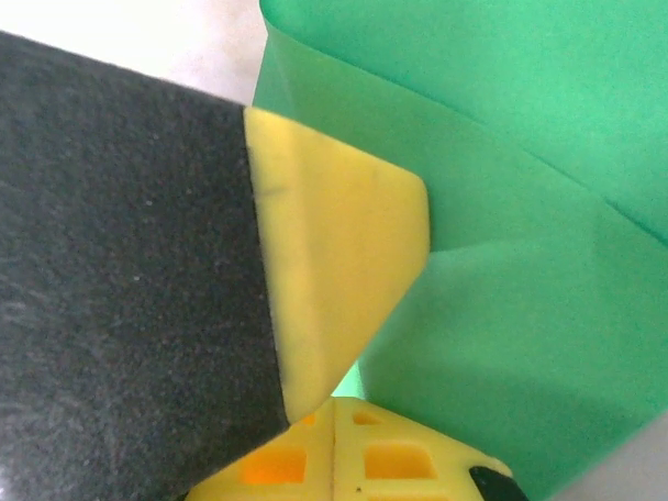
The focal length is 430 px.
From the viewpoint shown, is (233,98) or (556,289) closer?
(556,289)

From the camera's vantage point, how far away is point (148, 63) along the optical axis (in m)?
0.129

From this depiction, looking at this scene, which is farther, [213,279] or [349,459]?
[349,459]

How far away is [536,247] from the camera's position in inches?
2.56

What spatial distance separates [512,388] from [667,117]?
44mm

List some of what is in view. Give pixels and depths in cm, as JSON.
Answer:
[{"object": "green paper", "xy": [532, 318], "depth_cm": 6.6}]

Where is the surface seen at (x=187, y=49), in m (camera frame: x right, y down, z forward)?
(-0.039, -0.053, 0.114)

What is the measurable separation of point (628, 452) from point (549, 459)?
0.036 feet

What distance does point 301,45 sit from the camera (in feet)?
0.288

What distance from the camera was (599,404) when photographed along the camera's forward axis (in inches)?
2.46

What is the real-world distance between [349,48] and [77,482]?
0.078m

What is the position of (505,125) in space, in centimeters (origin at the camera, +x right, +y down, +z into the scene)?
(2.6, -1.9, 6.6)

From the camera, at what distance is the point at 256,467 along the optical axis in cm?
7.0

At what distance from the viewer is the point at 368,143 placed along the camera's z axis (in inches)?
3.22

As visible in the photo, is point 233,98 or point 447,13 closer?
point 447,13

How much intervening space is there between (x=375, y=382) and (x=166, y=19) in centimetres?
11.0

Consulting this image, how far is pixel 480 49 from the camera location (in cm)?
6.6

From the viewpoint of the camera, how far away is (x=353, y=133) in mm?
84
